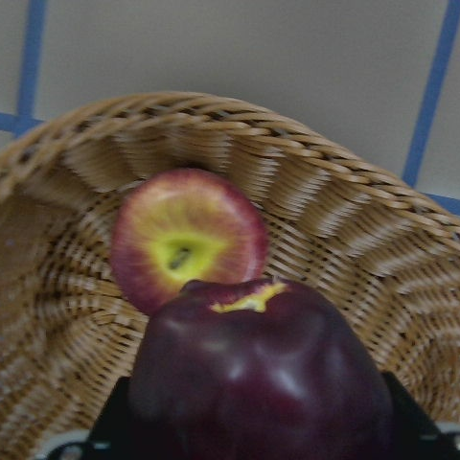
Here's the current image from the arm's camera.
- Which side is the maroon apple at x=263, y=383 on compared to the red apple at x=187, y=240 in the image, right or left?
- Right.
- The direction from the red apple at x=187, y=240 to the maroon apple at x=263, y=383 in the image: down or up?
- Down.
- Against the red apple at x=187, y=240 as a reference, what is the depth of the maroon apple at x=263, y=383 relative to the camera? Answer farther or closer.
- Closer.
